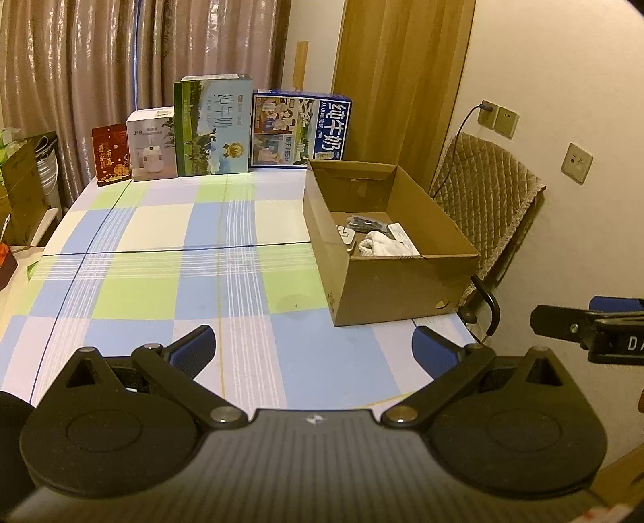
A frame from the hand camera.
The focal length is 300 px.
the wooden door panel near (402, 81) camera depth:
0.864 m
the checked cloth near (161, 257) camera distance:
0.506 m
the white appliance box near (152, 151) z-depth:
0.683 m
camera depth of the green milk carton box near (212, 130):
0.706 m
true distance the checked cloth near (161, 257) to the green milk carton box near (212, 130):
0.385 m
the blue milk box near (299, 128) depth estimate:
0.801 m
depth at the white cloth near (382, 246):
0.434 m
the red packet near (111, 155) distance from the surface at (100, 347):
0.566 m
